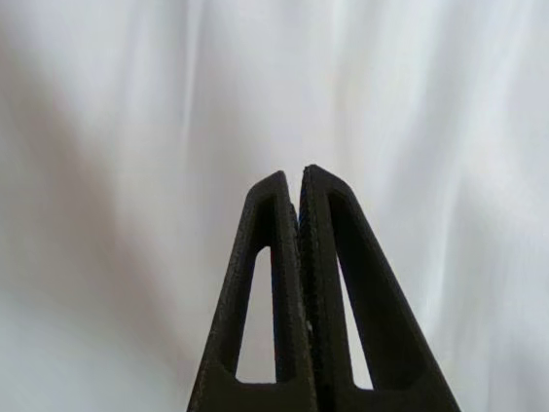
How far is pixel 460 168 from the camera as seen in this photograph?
0.23 meters

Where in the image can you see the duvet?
(493, 105)

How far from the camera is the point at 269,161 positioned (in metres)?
0.23

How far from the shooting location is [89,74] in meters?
0.23

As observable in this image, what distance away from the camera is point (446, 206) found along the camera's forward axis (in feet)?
0.76
